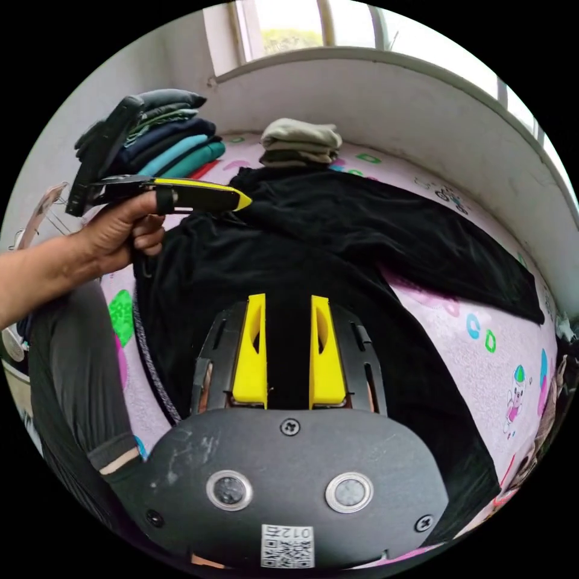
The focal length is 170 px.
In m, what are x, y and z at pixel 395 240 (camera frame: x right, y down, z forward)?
(0.202, -0.105, 0.285)

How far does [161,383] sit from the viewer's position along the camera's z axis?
188 millimetres

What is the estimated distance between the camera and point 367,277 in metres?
0.24

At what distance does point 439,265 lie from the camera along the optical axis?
255 mm

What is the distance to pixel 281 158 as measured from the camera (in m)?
0.44

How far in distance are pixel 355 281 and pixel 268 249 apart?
153 mm

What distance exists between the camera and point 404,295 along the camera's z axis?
243 mm

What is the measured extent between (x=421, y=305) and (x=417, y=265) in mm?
69

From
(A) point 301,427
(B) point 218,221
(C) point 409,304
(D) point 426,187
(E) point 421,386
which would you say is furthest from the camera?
(D) point 426,187

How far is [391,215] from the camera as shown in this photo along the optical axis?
1.050ft

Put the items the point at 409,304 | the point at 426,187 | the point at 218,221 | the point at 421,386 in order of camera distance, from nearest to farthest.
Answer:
the point at 421,386
the point at 409,304
the point at 218,221
the point at 426,187

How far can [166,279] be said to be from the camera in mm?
255

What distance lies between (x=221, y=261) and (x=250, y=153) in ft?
2.13

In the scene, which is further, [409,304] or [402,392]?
[409,304]

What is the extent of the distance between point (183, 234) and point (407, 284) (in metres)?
0.45

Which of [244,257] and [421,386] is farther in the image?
[244,257]

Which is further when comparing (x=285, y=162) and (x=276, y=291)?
(x=285, y=162)

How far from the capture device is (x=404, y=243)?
0.922 ft

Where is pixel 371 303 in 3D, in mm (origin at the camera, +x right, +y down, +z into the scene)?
(115, 12, 230)

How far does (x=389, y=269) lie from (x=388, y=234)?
0.284 feet

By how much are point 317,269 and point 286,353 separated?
13.2cm

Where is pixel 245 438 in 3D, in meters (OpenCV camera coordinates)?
(-0.014, 0.044, 0.041)

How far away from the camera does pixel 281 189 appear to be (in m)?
0.36
